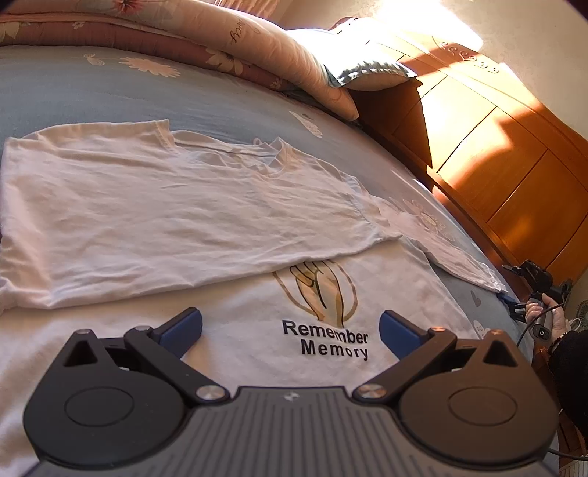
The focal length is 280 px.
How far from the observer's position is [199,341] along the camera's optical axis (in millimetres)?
134

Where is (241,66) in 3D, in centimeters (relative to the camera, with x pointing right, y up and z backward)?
(-15.3, 56.1, -70.3)

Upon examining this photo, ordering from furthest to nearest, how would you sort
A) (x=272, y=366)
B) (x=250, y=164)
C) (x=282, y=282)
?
(x=250, y=164) → (x=282, y=282) → (x=272, y=366)

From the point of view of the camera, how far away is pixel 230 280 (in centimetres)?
17.6

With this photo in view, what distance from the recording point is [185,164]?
0.797 feet

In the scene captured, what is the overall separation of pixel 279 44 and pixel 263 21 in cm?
20.5

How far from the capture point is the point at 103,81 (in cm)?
28.9

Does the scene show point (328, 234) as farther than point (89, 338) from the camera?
Yes

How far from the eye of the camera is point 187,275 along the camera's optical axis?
0.160m

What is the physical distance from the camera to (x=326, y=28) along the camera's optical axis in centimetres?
145.6

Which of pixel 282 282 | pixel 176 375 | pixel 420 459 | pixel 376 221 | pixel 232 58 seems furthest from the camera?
pixel 232 58

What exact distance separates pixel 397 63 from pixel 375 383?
1246 mm

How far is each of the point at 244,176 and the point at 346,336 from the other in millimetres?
188

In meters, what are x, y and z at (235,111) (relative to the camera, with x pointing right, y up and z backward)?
(-0.098, 0.242, -0.437)

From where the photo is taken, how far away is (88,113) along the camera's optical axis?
0.712 ft

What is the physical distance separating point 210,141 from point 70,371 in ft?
0.987

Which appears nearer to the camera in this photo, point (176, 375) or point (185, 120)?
point (176, 375)

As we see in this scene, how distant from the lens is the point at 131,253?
0.147 meters

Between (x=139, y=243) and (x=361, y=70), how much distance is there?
3.252 ft

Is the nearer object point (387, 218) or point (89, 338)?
point (89, 338)

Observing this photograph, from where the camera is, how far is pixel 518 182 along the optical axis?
0.654 metres

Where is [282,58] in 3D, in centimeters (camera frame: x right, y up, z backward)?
(-2.5, 58.7, -70.0)

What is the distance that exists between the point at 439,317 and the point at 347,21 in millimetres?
1762
